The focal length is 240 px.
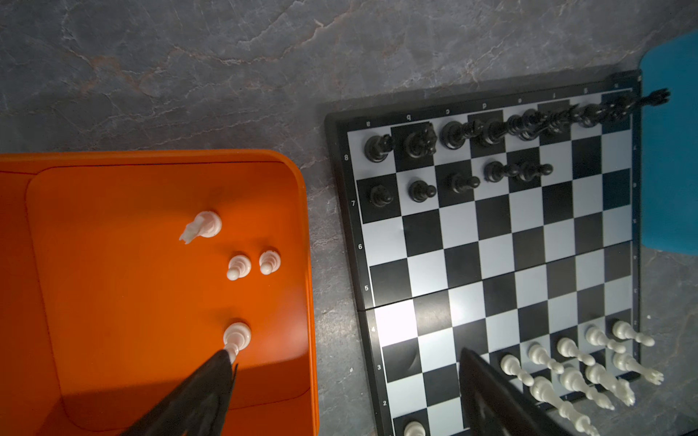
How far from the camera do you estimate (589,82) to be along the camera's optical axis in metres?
0.222

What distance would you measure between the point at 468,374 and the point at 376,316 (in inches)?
4.45

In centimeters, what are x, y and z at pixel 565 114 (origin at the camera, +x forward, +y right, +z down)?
(16.1, 14.5, -6.7)

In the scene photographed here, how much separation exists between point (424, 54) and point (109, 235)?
26.7 centimetres

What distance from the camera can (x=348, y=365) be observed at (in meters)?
0.214

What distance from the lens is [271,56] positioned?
17.8 centimetres

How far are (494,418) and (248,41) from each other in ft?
0.766

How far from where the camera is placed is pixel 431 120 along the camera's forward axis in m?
0.185

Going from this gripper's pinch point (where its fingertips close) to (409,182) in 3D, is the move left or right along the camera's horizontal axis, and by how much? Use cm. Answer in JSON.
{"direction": "right", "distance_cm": 4.9}

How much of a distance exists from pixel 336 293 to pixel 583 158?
0.239 metres

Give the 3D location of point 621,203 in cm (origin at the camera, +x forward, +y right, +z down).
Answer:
(22.3, 25.1, -1.6)

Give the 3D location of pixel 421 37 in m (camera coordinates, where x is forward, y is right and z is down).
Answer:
(0.194, 0.060, -0.137)

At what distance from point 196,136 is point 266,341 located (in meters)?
0.155

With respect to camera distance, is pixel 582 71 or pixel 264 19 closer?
pixel 264 19

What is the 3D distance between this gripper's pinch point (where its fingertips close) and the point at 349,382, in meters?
0.146

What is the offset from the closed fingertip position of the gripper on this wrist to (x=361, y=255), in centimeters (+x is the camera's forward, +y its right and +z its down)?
(9.4, 1.2, -2.7)

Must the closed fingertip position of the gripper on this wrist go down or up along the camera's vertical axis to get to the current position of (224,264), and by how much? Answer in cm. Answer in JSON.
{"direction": "up", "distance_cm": 2.1}

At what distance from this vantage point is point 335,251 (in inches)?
7.91

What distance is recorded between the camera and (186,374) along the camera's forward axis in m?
0.189

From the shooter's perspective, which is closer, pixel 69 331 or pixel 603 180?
pixel 69 331

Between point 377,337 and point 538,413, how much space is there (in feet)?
0.471

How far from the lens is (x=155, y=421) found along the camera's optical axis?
60 millimetres

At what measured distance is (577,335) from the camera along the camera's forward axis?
9.07 inches

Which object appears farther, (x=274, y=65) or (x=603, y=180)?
(x=603, y=180)

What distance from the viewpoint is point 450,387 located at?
21.4 cm
